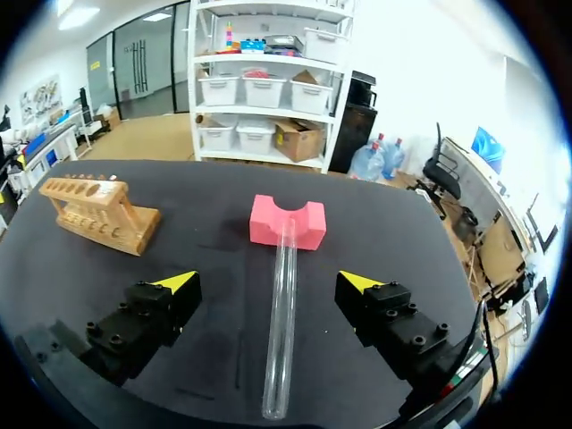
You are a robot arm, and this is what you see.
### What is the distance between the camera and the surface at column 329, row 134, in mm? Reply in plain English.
Seen from the camera, the surface at column 329, row 134 lies at a depth of 1489 mm.

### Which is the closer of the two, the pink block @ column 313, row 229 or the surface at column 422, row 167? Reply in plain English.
For the pink block @ column 313, row 229 versus the surface at column 422, row 167, closer to the camera is the pink block @ column 313, row 229.

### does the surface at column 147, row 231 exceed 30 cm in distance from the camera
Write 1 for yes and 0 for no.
0

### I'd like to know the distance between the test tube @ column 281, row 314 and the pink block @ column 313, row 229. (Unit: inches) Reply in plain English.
Measured in 3D, the distance from the test tube @ column 281, row 314 to the pink block @ column 313, row 229 is 3.6 in.

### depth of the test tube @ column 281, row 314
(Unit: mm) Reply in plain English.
The distance from the camera to the test tube @ column 281, row 314 is 155 mm.

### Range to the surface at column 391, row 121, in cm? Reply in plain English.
Seen from the camera, the surface at column 391, row 121 lies at a depth of 160.0 cm.

